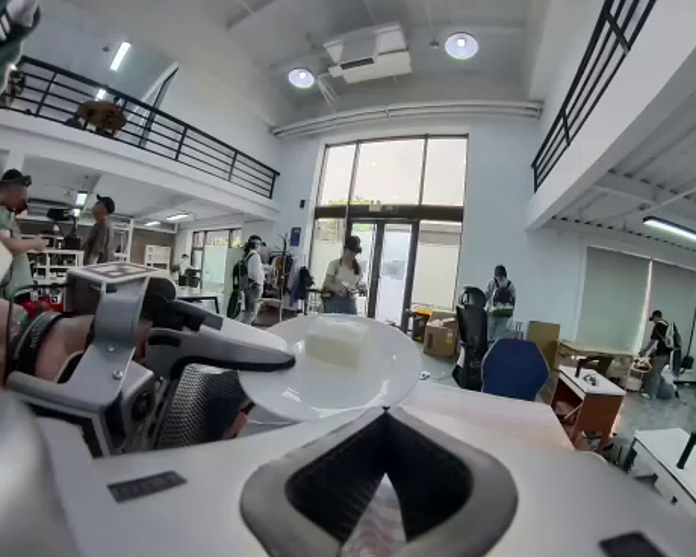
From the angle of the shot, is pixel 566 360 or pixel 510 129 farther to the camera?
pixel 510 129

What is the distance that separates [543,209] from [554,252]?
1.212m

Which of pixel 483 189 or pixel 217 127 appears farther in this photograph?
pixel 217 127

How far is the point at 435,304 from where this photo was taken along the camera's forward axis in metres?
4.212

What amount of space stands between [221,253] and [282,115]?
4.028 m

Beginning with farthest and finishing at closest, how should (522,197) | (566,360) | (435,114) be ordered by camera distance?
(435,114) → (522,197) → (566,360)

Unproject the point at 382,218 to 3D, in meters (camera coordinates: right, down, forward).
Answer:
(0.691, -1.264, 4.704)

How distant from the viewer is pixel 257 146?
5.078 metres

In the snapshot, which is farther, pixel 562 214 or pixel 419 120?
pixel 419 120

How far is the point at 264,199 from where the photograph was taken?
204.49 inches

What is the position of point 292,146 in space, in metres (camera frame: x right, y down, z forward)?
(-1.512, -3.417, 5.584)

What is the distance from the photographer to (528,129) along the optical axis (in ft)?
10.354

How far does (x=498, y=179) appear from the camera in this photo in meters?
3.473

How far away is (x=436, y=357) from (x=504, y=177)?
3470mm

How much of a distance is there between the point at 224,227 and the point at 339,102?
14.778 ft

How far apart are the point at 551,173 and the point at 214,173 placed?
582.0 centimetres

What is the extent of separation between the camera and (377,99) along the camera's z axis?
435.9 centimetres

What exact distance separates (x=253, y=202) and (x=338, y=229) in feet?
6.627

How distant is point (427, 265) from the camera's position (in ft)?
14.226

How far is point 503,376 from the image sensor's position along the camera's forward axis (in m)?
1.153

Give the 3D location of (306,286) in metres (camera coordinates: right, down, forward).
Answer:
(-0.877, 0.172, 4.837)

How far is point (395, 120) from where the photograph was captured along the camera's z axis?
442.6cm

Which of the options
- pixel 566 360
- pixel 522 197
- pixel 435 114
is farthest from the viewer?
pixel 435 114
